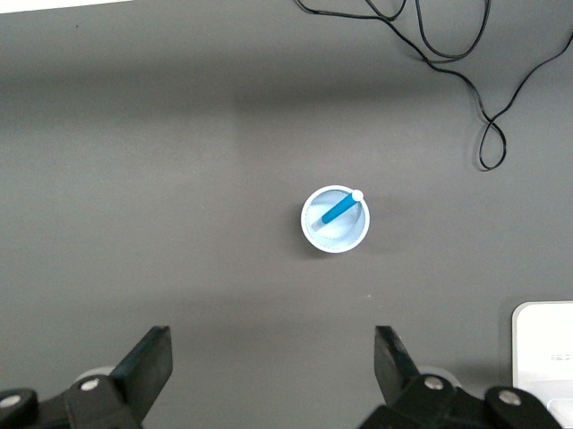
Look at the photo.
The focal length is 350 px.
Say how far the spot at pixel 240,24 is from the spot at pixel 72,136. I need it in cm.
33.8 cm
Between the spot at pixel 320,29 and the spot at pixel 147,357, which is further from where the shot was taken?
the spot at pixel 320,29
So how far away from us is the spot at pixel 138,86 in this picture? I need it in cm.
56.9 cm
What's the 3D distance the spot at pixel 147,357 to the spot at pixel 320,29? I need it in cm.
55.5 cm
